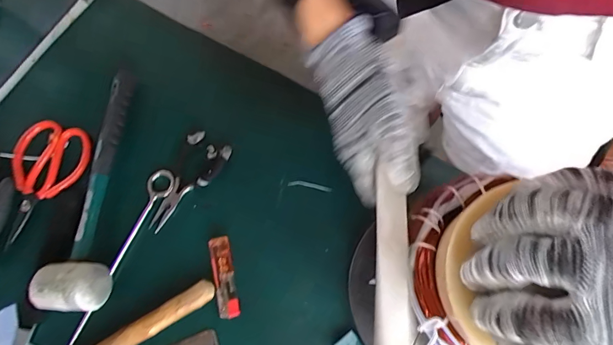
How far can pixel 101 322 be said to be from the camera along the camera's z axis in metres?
0.402

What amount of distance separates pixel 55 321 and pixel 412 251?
1.293ft

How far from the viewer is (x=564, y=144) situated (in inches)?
18.63

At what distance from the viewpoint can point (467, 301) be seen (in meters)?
0.211

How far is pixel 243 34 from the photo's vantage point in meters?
1.328

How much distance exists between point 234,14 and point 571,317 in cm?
140.0

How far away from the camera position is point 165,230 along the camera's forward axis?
44.2cm

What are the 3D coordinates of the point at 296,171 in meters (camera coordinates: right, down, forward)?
(-0.012, -0.002, 0.458)

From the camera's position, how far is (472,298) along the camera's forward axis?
21.0 cm

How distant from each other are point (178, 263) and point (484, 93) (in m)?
0.387

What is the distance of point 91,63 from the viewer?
1.878 feet

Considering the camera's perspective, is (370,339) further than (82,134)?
No

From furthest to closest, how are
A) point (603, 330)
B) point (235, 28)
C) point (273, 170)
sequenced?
point (235, 28)
point (273, 170)
point (603, 330)

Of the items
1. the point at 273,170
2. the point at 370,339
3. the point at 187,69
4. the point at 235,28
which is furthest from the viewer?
the point at 235,28

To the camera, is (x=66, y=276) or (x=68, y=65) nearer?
(x=66, y=276)

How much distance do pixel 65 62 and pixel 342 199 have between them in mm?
435

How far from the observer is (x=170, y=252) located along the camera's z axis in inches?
17.25

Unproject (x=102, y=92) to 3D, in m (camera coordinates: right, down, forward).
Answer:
(-0.333, -0.130, 0.619)

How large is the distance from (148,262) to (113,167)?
4.66 inches

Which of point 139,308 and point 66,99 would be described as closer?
point 139,308

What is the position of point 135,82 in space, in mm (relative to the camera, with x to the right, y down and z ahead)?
(-224, -118, 497)

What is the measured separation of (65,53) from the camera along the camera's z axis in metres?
0.530

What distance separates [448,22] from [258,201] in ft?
0.913
